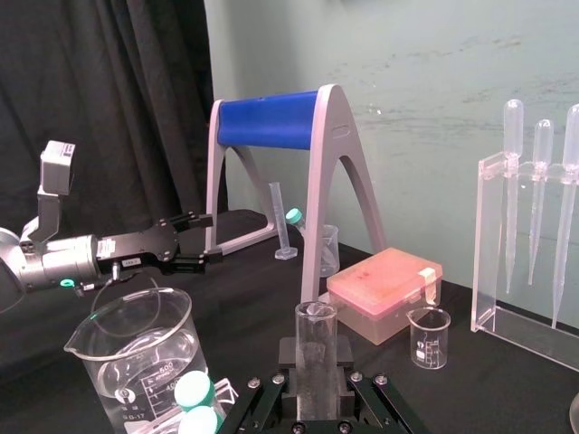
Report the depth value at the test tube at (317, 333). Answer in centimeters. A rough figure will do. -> 15
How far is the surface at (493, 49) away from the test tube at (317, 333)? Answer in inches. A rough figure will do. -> 25
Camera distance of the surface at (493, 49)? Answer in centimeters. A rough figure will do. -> 58
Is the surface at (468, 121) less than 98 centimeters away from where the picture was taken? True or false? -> True.
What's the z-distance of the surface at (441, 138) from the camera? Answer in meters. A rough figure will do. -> 0.71
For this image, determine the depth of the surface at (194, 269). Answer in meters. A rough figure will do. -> 0.44
